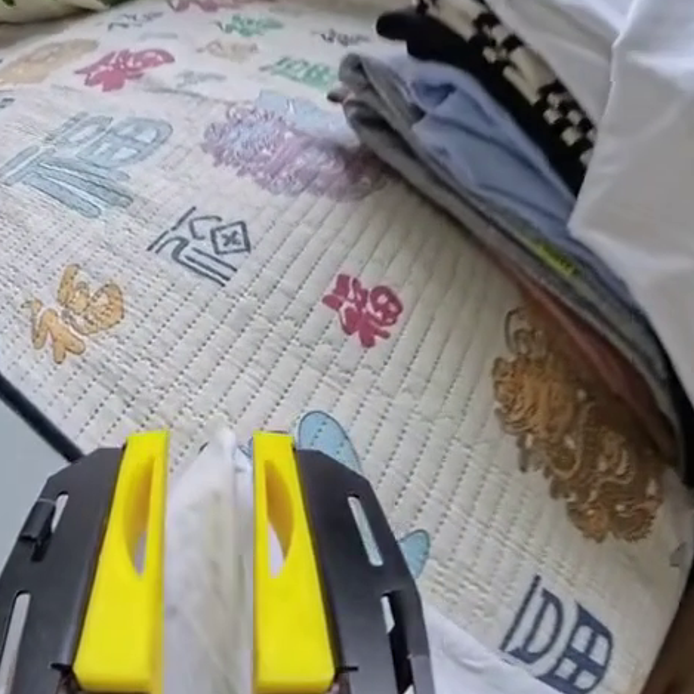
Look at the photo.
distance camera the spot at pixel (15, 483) about 9.4in
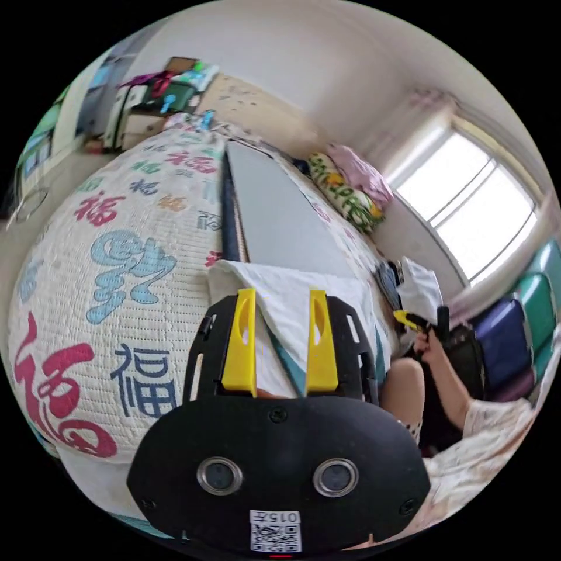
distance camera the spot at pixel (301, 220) about 34.8in
